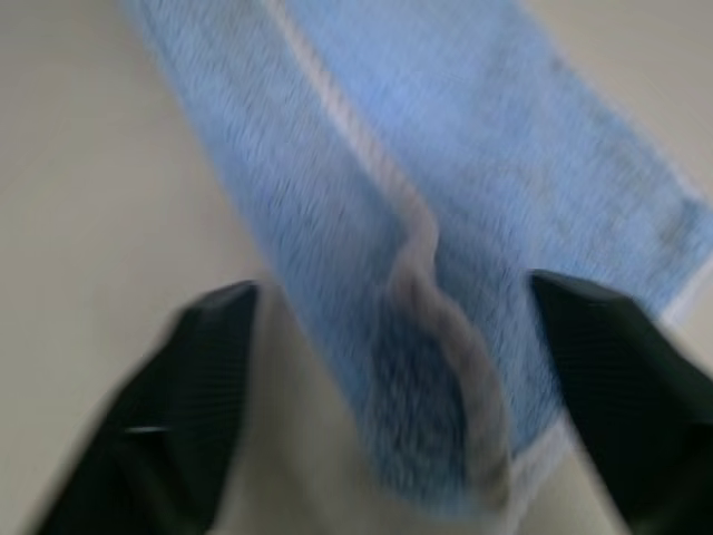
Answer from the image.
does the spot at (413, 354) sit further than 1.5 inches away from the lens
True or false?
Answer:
True
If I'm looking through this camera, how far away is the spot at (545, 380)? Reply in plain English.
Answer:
3.7 inches or so.
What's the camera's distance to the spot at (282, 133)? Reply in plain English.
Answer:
Approximately 5.0 inches.
